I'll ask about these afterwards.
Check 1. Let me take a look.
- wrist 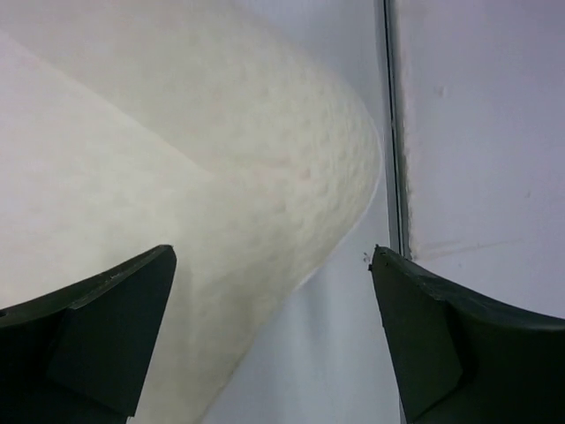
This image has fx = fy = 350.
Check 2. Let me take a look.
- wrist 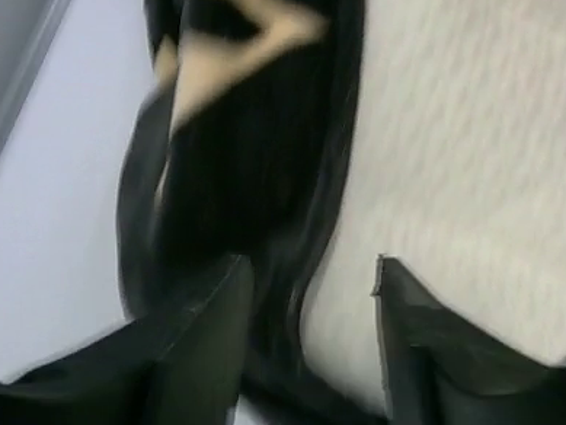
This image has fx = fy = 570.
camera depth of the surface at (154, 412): 0.074 meters
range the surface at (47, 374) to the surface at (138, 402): 0.015 meters
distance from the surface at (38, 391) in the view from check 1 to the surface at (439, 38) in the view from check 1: 0.383 meters
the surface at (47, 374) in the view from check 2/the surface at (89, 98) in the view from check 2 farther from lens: the surface at (89, 98) in the view from check 2
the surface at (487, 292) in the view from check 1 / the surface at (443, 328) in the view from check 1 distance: 0.328 meters
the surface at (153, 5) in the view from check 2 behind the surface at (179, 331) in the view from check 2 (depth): 0.286 meters
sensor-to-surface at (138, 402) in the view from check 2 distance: 0.069 meters
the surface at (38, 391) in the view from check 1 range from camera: 0.071 meters
